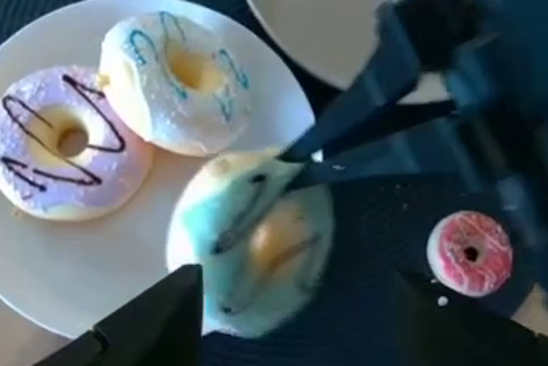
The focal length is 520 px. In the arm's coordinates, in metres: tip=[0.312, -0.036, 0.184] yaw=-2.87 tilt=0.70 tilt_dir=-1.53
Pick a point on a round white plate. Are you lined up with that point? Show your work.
Round white plate: pixel (37, 273)
Going straight down, the gripper lands at: (234, 337)
Gap right in the picture ~ -0.094 m
Gap up in the picture ~ 0.035 m
Picture right, in the arm's axes = (cos(yaw), sin(yaw)) = (cos(-2.87), sin(-2.87)) = (-0.963, -0.268)
Picture up, in the arm's axes = (-sin(yaw), cos(yaw)) = (0.268, -0.963)
Move = gap right * picture right + gap up * picture up = -0.094 * (-0.963, -0.268) + 0.035 * (0.268, -0.963) = (0.100, -0.009) m
New position = tip + move = (0.312, -0.036) + (0.100, -0.009) = (0.412, -0.045) m
Distance to move = sqrt(0.100**2 + (-0.009)**2) = 0.100 m
Lined up (within 0.02 m)? 0.100 >= 0.02, so no
